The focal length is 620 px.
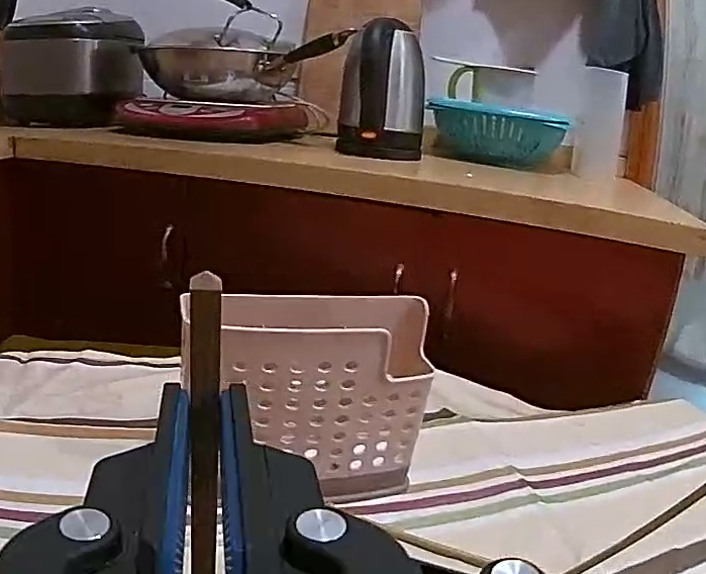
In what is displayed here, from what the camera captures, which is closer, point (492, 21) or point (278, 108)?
point (278, 108)

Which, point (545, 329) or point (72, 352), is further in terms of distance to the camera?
point (545, 329)

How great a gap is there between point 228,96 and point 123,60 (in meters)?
0.256

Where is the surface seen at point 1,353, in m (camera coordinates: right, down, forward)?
(-0.383, 0.078, 0.607)

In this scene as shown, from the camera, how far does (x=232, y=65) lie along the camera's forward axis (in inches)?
40.92

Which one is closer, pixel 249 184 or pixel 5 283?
pixel 249 184

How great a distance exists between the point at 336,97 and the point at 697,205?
3.372 feet

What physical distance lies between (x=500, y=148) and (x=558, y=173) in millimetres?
152

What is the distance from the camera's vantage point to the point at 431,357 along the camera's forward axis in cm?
89.9

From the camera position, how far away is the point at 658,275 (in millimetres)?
804

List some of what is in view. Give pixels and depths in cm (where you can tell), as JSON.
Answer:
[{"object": "basket", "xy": [327, 397], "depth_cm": 42.1}, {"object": "dark chopstick", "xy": [203, 508]}]

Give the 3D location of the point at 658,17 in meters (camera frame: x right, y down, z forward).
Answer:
(0.664, -0.527, 1.100)

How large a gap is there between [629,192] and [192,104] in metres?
0.789

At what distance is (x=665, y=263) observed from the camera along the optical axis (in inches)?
31.40

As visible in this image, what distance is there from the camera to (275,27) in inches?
40.51

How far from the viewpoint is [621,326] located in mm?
836

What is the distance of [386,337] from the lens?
16.51 inches

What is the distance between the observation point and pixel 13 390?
0.539 metres
